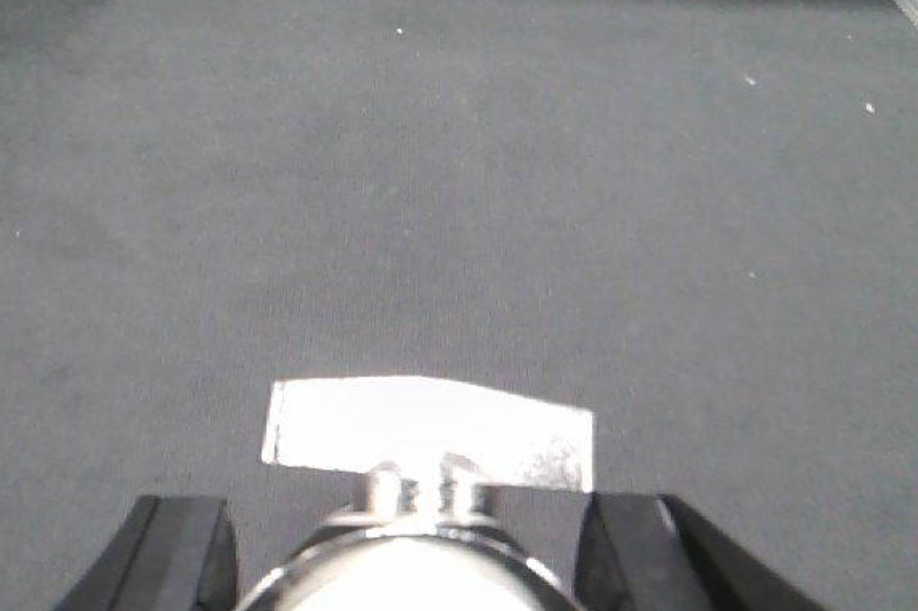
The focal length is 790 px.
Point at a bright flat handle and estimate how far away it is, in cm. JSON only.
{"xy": [430, 432], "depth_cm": 13.9}
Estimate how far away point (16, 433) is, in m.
0.418
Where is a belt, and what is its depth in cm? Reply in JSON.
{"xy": [376, 188], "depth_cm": 58.2}
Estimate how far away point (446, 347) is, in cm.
47.0
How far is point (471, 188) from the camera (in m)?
0.585
